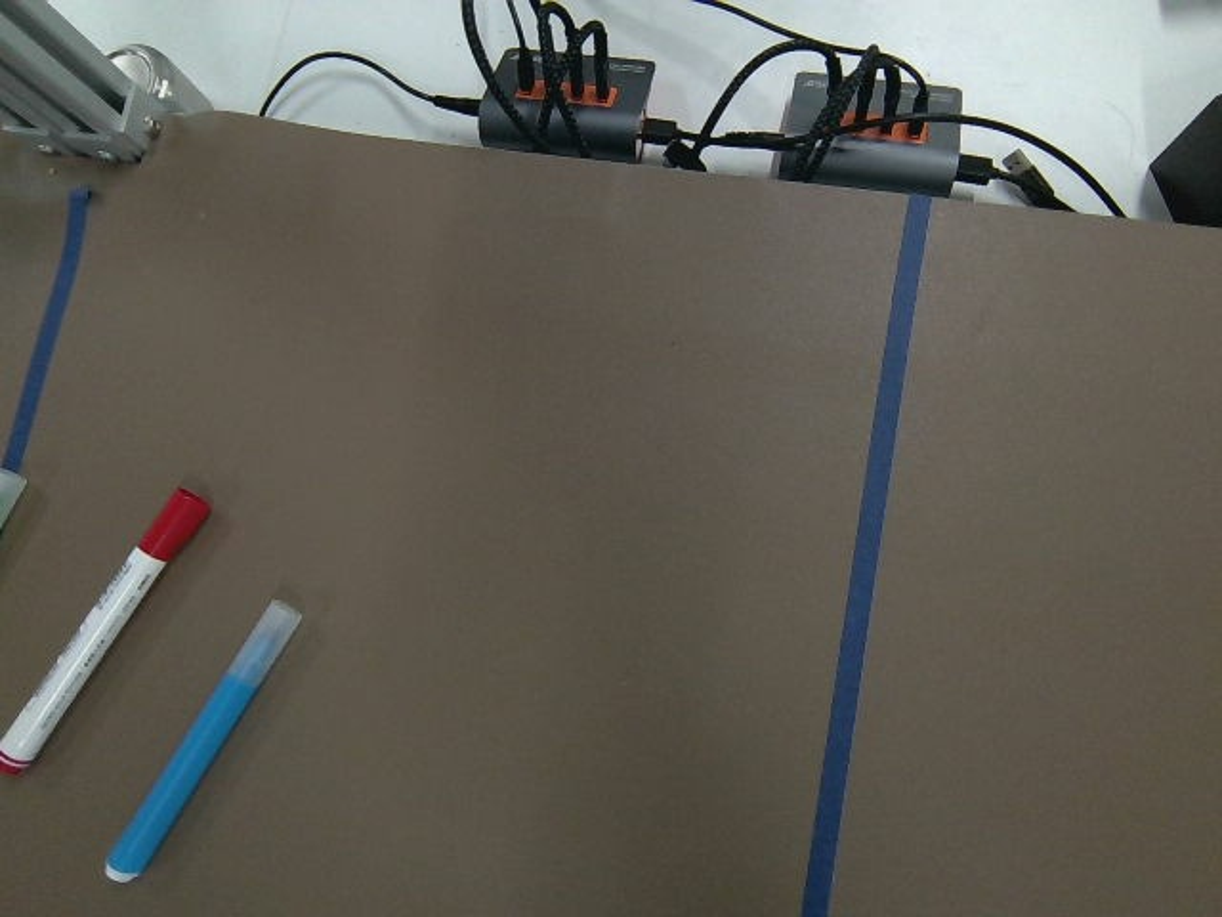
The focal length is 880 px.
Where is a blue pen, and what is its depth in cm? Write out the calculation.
Position in the image: (226, 705)
Opposite edges: (116, 879), (289, 607)
Size in the image = sqrt((289 - 116)**2 + (879 - 607)**2) = 322 px
Physical size ~ 13.3 cm
Distance from the camera = focal length * physical size / size in the image = 880 * 13.3 / 322 = 36.3 cm
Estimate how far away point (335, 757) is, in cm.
38.2
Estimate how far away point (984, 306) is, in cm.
38.5
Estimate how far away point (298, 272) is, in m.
0.424
